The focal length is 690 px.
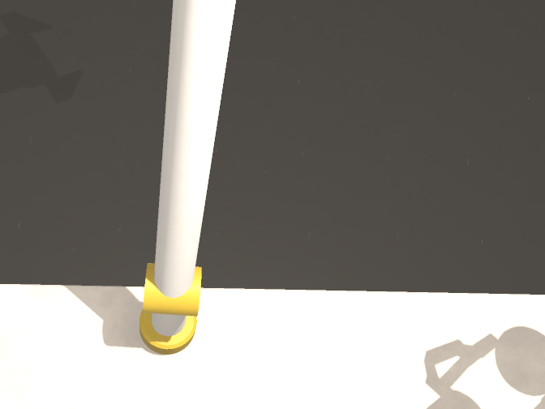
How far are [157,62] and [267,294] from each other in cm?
121.5

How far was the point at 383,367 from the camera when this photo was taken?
0.92 meters

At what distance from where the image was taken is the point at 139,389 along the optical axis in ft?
2.80

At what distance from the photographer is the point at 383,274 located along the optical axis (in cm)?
180.9

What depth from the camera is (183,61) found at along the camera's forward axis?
486 mm

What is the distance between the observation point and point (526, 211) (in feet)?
6.48

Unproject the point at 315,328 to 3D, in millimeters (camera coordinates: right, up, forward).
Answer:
(58, -166, 928)

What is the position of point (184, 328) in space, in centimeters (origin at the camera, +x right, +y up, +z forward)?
(-11.0, -15.5, 86.2)

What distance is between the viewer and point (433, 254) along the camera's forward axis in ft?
6.11

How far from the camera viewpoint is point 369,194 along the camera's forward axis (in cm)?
190.9

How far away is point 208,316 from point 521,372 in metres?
0.44

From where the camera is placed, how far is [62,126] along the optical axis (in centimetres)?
183.9

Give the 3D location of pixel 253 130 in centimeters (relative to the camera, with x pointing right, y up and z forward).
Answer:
(-5.4, 20.8, 193.7)

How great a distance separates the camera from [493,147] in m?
2.05
